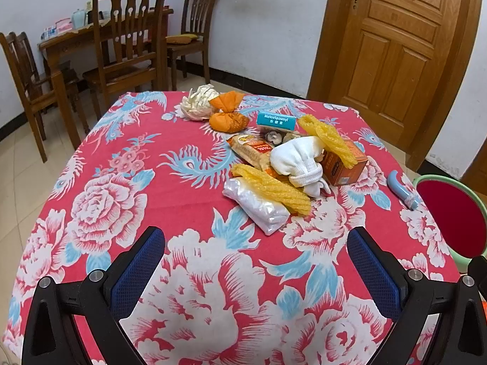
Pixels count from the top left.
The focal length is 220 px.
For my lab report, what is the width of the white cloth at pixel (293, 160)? It's about 50 mm across.
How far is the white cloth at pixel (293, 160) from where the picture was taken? 234 mm or so.
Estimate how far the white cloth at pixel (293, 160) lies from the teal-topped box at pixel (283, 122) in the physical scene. Best guess: 64 mm.
